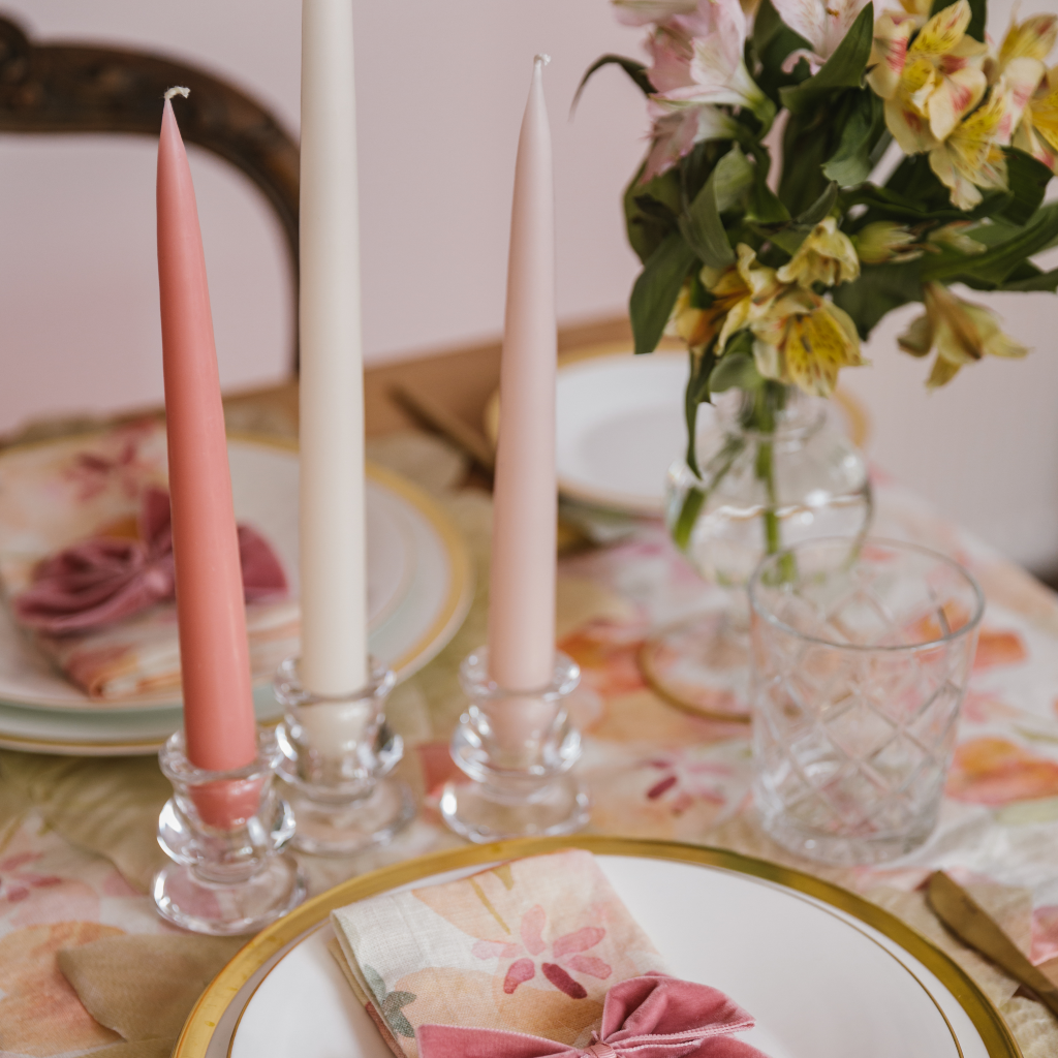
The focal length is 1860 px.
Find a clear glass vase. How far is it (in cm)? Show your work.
Position in the image: (745, 525)
Edge pixels: (681, 706), (802, 395)
Span in the image = sqrt((802 - 681)**2 + (706 - 395)**2) = 334 px
Physical span ~ 14.6 cm
Depth = focal length * physical span / span in the image = 1860 * 14.6 / 334 = 81.3 cm
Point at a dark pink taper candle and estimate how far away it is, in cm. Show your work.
Position in the image: (200, 485)
Edge pixels: (168, 103), (226, 770)
Span in the image = sqrt((226 - 168)**2 + (770 - 103)**2) = 670 px
Physical span ~ 22.5 cm
Depth = focal length * physical span / span in the image = 1860 * 22.5 / 670 = 62.5 cm
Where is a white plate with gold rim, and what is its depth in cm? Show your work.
Position in the image: (630, 423)
Edge pixels: (488, 432), (863, 412)
Span in the image = sqrt((863 - 488)**2 + (432 - 412)**2) = 376 px
Physical span ~ 21.2 cm
Depth = focal length * physical span / span in the image = 1860 * 21.2 / 376 = 104.9 cm
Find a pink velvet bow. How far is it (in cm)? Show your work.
Position in the image: (128, 576)
Edge pixels: (13, 601), (270, 546)
Span in the image = sqrt((270 - 13)**2 + (601 - 546)**2) = 263 px
Physical span ~ 11.3 cm
Depth = focal length * physical span / span in the image = 1860 * 11.3 / 263 = 79.9 cm
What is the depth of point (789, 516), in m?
0.807
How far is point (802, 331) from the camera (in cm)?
71.6
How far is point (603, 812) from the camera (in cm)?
74.2
